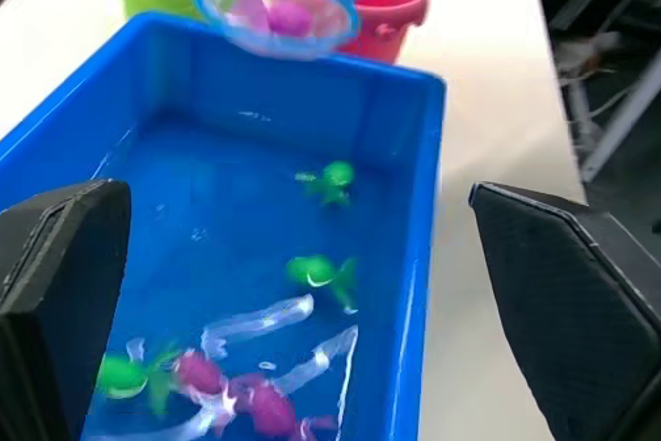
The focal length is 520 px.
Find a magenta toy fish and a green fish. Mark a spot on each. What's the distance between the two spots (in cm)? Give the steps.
Magenta toy fish: at (257, 397), depth ≈ 21.2 cm
Green fish: at (336, 179), depth ≈ 32.1 cm
Gap in the image plane ≈ 10.9 cm
Depth gap = 32.1 - 21.2 = 10.9 cm
Straight-line distance = sqrt(gap in the image plane^2 + depth gap^2) = sqrt(10.9^2 + 10.9^2) = 15.4 cm
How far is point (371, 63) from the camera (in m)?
0.31
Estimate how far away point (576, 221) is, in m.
0.07
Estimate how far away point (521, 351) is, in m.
0.08
